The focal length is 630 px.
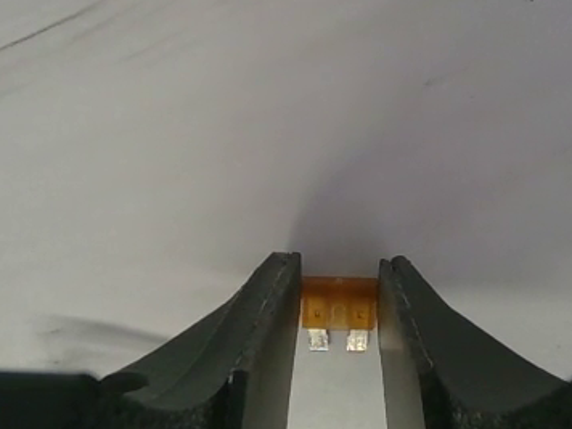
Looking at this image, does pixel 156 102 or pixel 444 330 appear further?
pixel 156 102

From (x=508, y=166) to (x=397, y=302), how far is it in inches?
1.98

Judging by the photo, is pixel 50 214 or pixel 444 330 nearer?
pixel 444 330

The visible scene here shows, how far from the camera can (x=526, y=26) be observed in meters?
0.131

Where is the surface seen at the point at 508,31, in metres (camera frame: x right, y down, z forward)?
(0.048, -0.040, 0.132)

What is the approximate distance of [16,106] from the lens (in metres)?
0.150

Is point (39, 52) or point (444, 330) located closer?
point (444, 330)

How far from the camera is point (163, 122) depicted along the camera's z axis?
0.146 meters

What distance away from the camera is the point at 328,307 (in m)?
0.148

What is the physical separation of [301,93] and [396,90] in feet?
0.069

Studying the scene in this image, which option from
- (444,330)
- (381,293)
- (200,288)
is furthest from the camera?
(200,288)

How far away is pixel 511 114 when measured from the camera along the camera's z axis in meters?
0.136

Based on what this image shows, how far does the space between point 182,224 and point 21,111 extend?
4.4 centimetres

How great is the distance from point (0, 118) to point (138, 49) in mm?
37

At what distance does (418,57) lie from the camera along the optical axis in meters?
0.136

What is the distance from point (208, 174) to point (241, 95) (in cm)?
2.0

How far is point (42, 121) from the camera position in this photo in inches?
5.90

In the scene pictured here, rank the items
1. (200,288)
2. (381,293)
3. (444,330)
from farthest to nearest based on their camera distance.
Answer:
1. (200,288)
2. (381,293)
3. (444,330)

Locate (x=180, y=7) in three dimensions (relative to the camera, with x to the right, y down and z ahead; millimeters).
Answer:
(-23, -46, 140)

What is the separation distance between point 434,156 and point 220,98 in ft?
0.164

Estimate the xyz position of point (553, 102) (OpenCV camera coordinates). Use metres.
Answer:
(0.059, -0.025, 0.134)

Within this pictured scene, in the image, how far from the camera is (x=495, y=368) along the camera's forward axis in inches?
3.12

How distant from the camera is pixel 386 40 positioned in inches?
5.35
